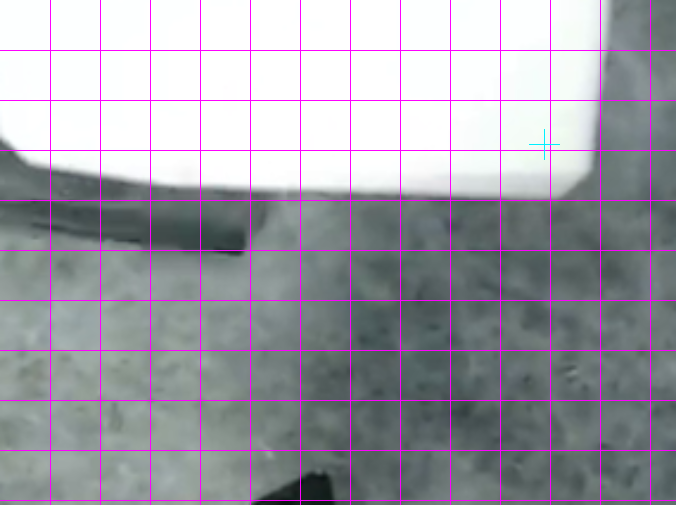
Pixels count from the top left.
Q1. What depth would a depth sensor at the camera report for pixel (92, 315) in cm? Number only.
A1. 12.1

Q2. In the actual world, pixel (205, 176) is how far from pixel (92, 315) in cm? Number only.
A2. 3.7

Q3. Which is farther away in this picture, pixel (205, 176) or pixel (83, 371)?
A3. pixel (83, 371)

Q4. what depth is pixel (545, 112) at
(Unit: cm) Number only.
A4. 8.8

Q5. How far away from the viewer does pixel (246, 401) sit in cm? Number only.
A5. 12.1

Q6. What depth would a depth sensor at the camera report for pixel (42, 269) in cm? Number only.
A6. 12.0

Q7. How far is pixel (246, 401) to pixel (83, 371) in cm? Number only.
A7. 1.9

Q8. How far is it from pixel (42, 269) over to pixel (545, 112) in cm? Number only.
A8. 6.2

